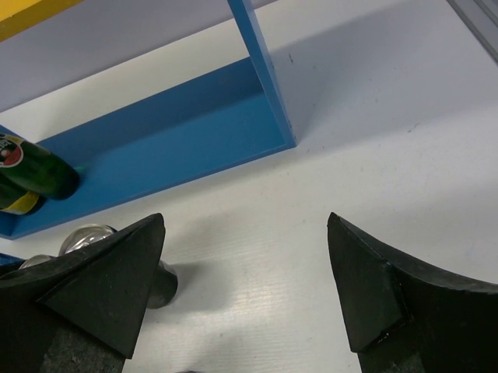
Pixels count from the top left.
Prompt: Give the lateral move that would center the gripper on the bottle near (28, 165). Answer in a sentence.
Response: The side-to-side move that centers the gripper on the bottle near (28, 165) is 32 cm to the left.

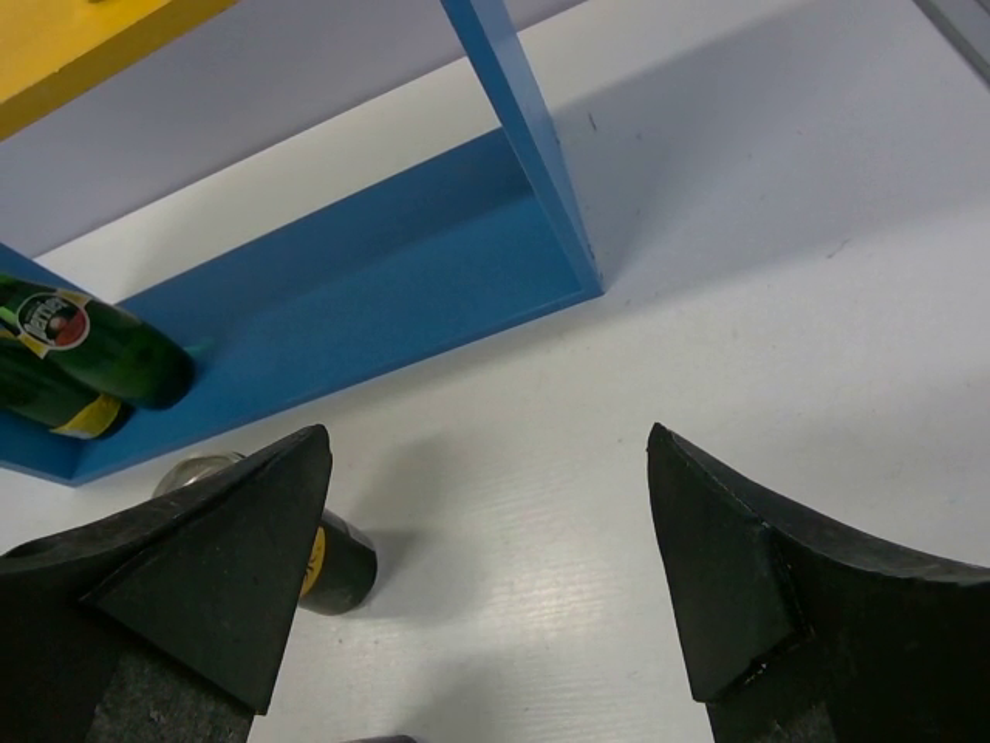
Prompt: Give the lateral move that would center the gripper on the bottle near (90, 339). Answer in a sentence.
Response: The side-to-side move that centers the gripper on the bottle near (90, 339) is 31 cm to the left.

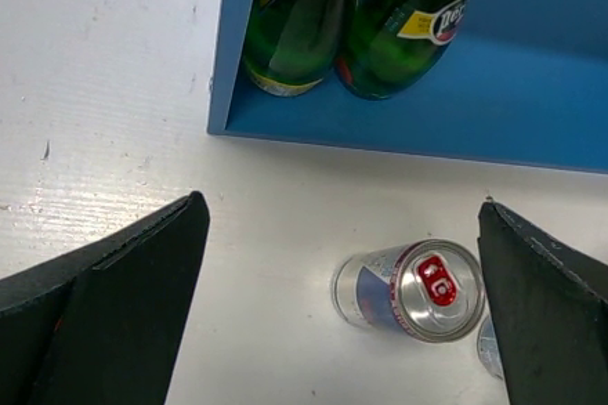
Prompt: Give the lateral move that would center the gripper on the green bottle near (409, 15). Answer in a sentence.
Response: The side-to-side move that centers the gripper on the green bottle near (409, 15) is 3 cm to the right.

